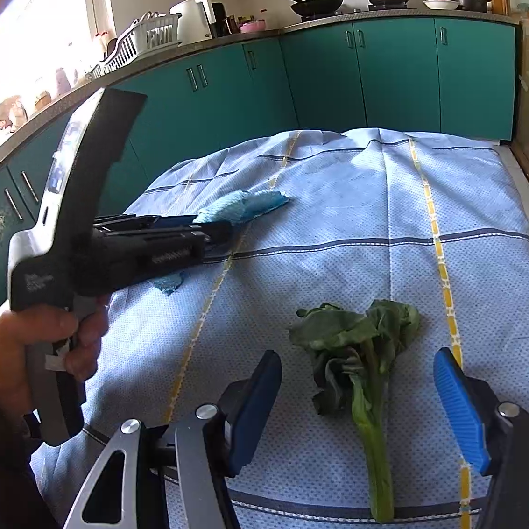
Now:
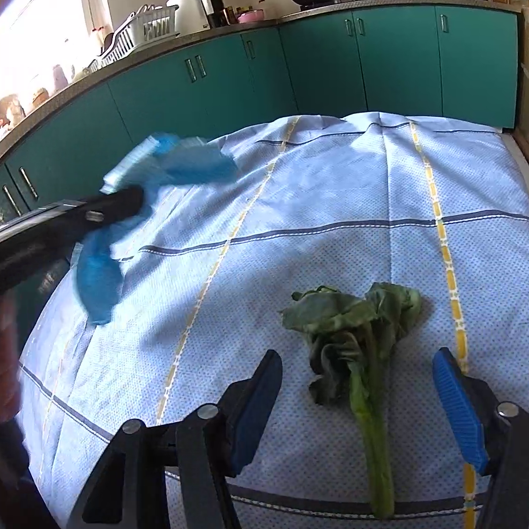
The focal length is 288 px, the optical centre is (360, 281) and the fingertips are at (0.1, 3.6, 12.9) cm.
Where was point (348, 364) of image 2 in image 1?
[351, 377]
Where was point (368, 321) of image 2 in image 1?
[370, 338]
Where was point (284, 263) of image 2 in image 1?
[287, 279]
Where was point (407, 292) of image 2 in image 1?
[406, 309]
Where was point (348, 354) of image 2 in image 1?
[351, 368]
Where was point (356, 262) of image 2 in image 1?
[357, 279]
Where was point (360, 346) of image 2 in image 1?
[362, 361]
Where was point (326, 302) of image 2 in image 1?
[331, 320]
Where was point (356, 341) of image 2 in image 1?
[358, 356]
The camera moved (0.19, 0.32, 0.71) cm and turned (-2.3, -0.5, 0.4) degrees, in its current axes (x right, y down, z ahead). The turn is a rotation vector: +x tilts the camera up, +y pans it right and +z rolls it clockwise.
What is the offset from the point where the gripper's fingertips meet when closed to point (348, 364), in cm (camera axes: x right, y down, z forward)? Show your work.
In image 1: (351, 377)
Lens distortion: small
With the camera's turn undone = (351, 377) rotated by (2.3, 0.5, -0.4) degrees = (354, 364)
Parallax in x = 354 - 348 = 6 px, too small to triangulate
Depth: about 11.2 cm
Right of the camera = (x - centre x) * depth / focal length = (348 - 360) * 11.2 / 288 = -0.5 cm
Down from the camera = (y - centre y) * depth / focal length = (364 - 281) * 11.2 / 288 = 3.2 cm
Offset = (right, down, depth) - fingertips = (-0.5, 3.2, 11.2) - (0.1, 3.6, 12.9) = (-0.6, -0.4, -1.7) cm
If I closed now, would that point be between the fingertips? yes
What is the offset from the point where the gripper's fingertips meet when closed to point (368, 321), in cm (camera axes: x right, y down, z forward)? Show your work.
In image 1: (370, 338)
Lens distortion: small
With the camera's turn undone = (370, 338) rotated by (2.3, 0.5, -0.4) degrees = (373, 326)
Parallax in x = 373 - 368 = 5 px, too small to triangulate
Depth: about 11.7 cm
Right of the camera = (x - centre x) * depth / focal length = (368 - 360) * 11.7 / 288 = 0.3 cm
Down from the camera = (y - centre y) * depth / focal length = (321 - 281) * 11.7 / 288 = 1.6 cm
Offset = (right, down, depth) - fingertips = (0.3, 1.6, 11.7) - (0.1, 3.6, 12.9) = (0.2, -2.0, -1.2) cm
If I closed now, would that point be between the fingertips? no
